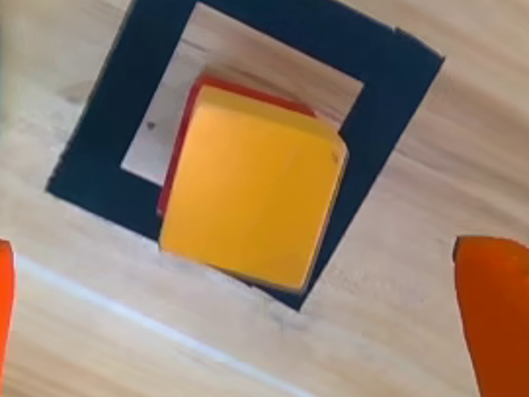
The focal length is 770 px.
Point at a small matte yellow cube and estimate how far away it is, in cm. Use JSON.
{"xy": [258, 171], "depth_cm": 18.5}
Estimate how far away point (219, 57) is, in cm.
25.8
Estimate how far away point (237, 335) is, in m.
0.28
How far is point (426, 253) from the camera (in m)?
0.27
